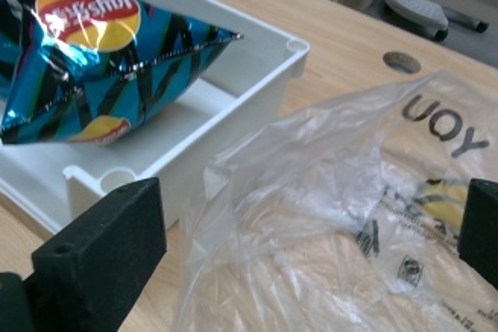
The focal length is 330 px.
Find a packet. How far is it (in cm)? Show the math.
Location: (116, 55)
Edge pixels: (18, 65), (208, 65)
Size in the image = 208 - 18 = 190 px
True size ≈ 12.1 cm
Depth = focal length · true size / size in the image = 330 · 12.1 / 190 = 21.0 cm
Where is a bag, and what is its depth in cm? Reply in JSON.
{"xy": [325, 270], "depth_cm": 22.6}
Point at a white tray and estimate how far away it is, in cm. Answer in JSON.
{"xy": [55, 176], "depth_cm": 24.6}
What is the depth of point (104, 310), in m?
0.065
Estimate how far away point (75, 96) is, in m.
0.194
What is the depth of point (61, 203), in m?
0.232
